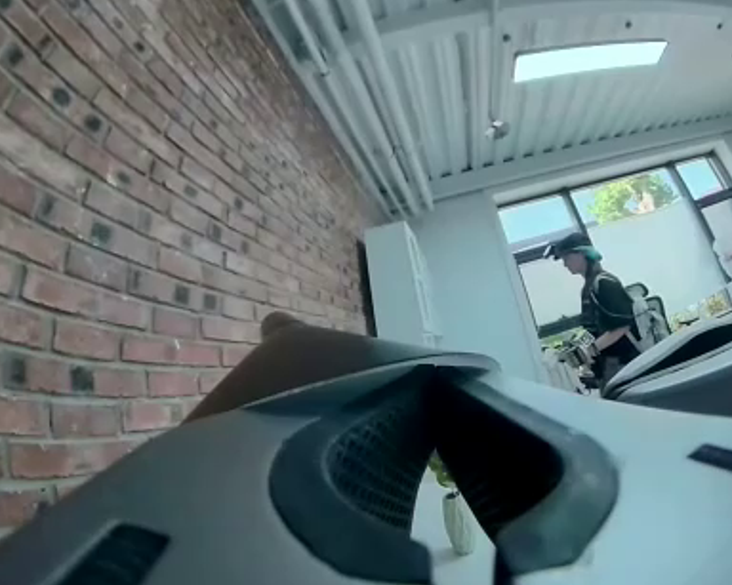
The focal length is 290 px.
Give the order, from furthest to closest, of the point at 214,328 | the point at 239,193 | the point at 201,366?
1. the point at 239,193
2. the point at 214,328
3. the point at 201,366

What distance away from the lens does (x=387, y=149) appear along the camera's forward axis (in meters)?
1.897

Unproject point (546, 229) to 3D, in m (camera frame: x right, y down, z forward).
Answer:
(2.066, -0.667, 2.852)

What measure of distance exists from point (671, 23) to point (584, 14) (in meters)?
1.202

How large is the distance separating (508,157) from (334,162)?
2.191 metres

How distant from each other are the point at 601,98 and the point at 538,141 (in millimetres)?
828

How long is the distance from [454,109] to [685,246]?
331.8 centimetres

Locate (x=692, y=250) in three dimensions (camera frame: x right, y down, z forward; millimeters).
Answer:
(3897, -270, 2123)

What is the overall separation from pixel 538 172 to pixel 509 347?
196.7 cm

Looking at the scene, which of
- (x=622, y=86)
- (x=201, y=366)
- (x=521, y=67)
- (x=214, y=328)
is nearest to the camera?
(x=201, y=366)

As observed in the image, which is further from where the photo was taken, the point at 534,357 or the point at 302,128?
the point at 534,357

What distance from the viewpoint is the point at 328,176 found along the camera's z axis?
1548 millimetres

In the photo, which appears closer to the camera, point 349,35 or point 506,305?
point 349,35

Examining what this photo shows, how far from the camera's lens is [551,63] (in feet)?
3.777

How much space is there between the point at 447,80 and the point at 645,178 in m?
3.081

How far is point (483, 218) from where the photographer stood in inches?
113.48

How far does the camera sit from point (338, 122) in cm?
170.0

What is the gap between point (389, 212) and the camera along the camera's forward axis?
2.971 metres

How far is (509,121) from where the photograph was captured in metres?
2.176

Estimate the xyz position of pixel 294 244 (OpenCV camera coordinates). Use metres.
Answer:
(-0.273, -0.174, 1.098)

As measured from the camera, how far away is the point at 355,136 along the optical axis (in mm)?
1786

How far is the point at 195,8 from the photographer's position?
1.897 feet
